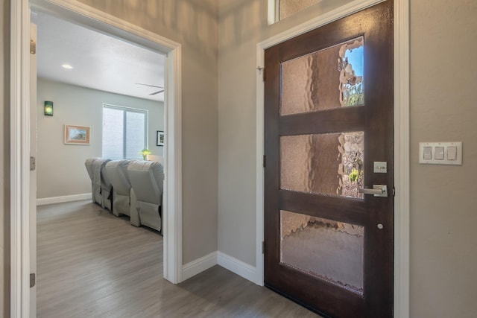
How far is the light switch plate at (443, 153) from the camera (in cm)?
119.8
